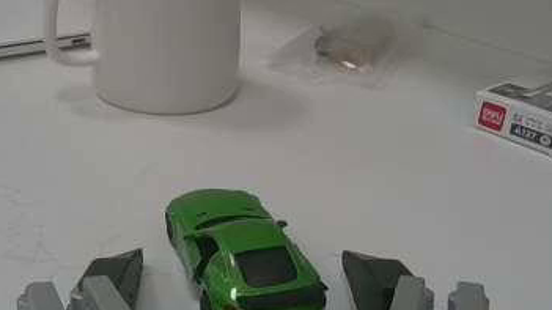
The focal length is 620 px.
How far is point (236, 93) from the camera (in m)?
0.399
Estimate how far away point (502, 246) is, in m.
0.254
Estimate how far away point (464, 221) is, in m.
0.271
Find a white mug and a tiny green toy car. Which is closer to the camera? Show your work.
White mug: pixel (164, 54), depth ≈ 34.5 cm
Tiny green toy car: pixel (250, 273), depth ≈ 19.2 cm
Comparison: 19.2 < 34.5
Answer: tiny green toy car
